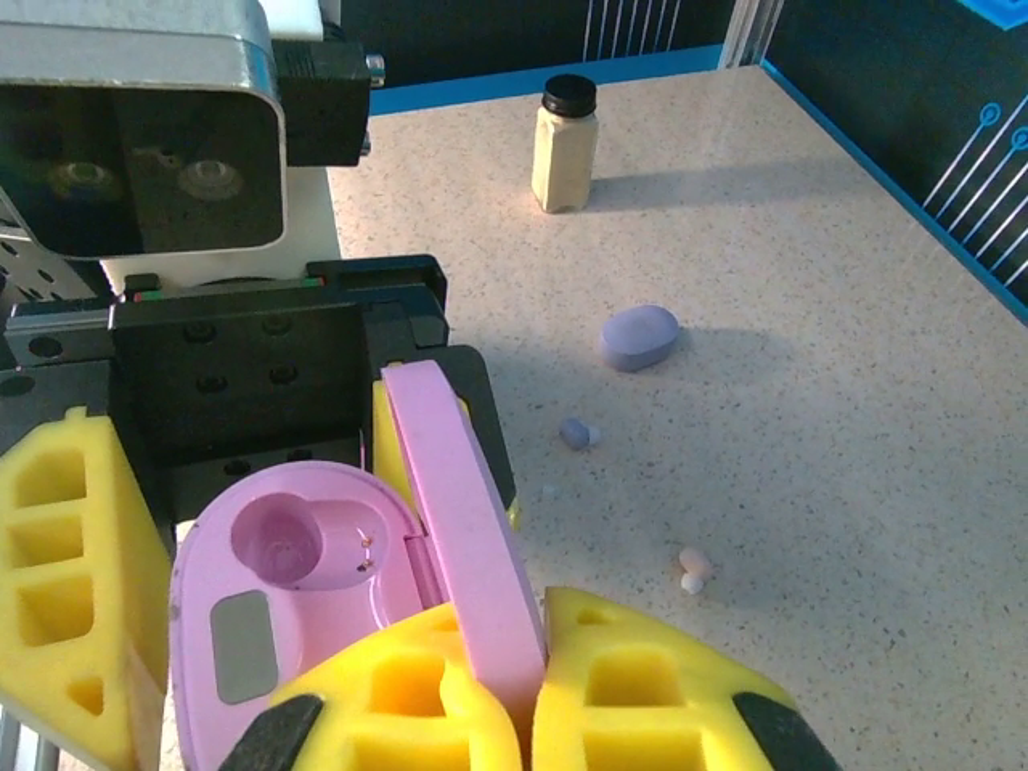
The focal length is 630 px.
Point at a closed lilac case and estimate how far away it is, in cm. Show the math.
Position in the image: (640, 336)
Edge pixels: (600, 350), (678, 324)
Size in the image = √((678 - 600)² + (350 - 324)²) = 82 px
True size ≈ 6.1 cm
Distance from the camera = focal length · true size / size in the image = 630 · 6.1 / 82 = 46.9 cm
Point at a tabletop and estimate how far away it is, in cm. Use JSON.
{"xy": [836, 322], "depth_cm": 49.9}
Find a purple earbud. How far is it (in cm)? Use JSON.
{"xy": [575, 432], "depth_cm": 41.6}
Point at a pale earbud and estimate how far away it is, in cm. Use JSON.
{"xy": [694, 569], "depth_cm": 36.5}
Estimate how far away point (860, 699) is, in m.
0.336
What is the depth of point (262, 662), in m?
0.095
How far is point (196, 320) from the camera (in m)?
0.134
